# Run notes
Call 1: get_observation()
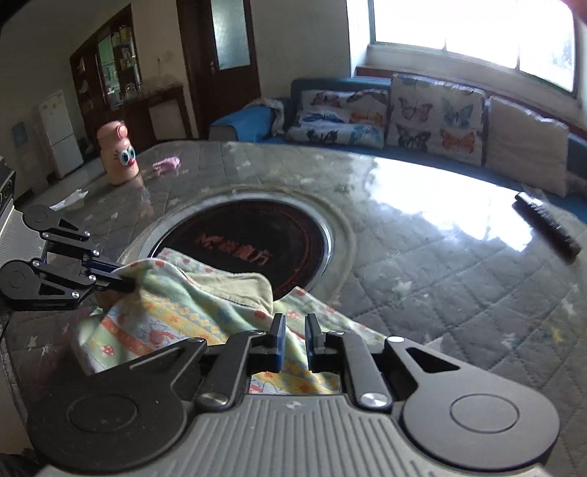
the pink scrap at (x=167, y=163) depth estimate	56.9cm
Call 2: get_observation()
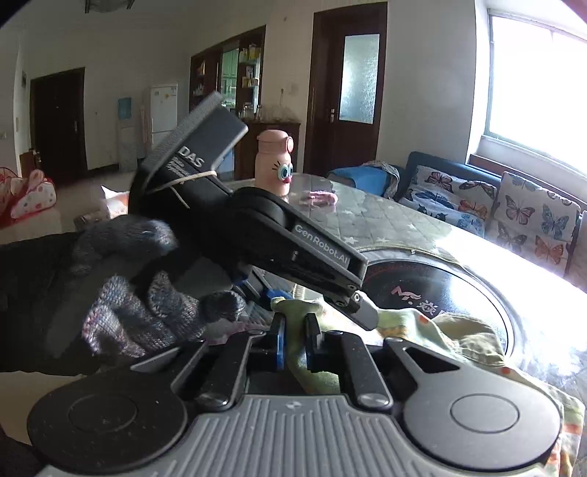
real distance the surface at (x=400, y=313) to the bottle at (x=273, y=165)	45.6cm
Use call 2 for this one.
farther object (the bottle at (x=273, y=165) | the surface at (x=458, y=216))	the surface at (x=458, y=216)
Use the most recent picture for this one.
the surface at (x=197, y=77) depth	389.2cm
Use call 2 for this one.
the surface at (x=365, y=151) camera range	245.3cm
